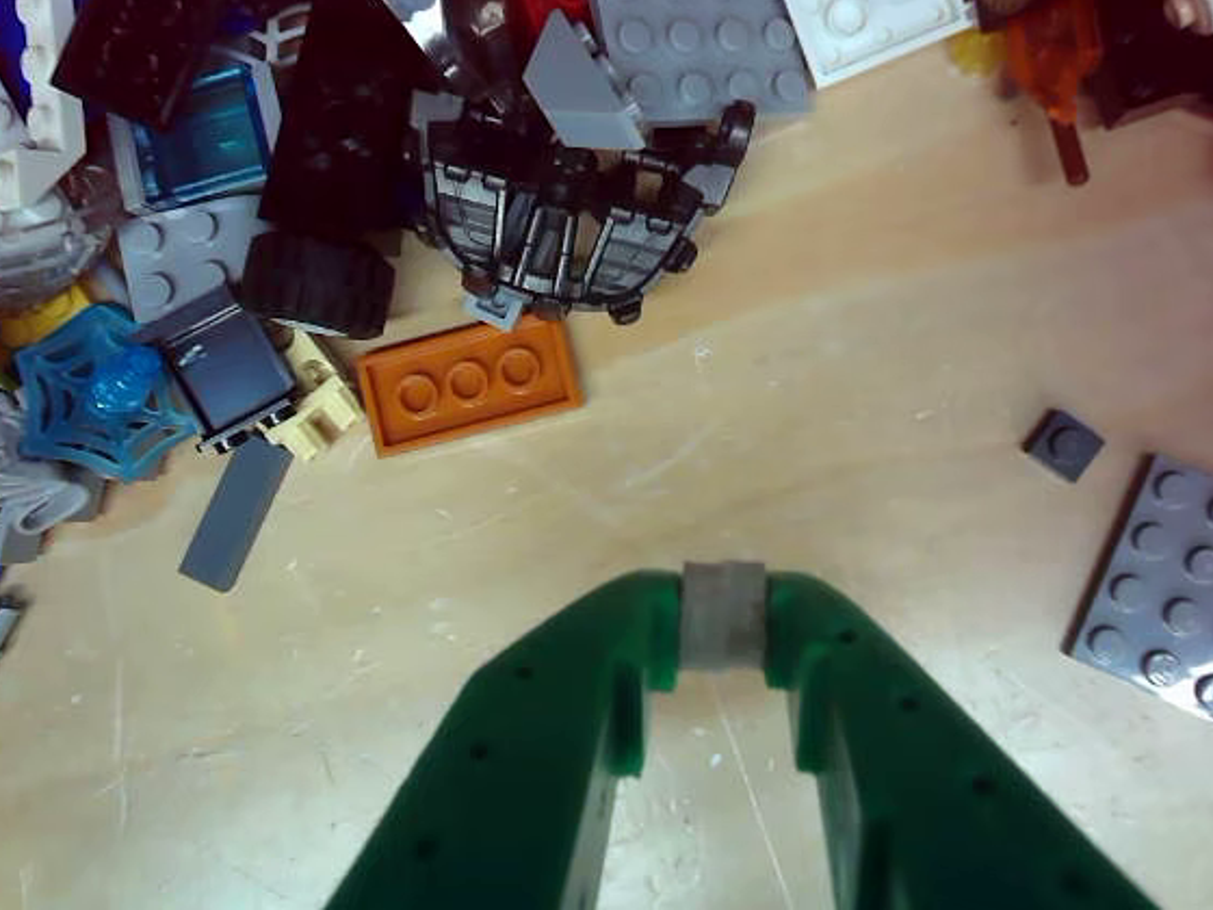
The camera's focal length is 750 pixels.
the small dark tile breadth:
0.5 in.
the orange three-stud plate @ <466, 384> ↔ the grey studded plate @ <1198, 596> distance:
5.5 in.
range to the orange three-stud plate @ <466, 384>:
5.7 in.
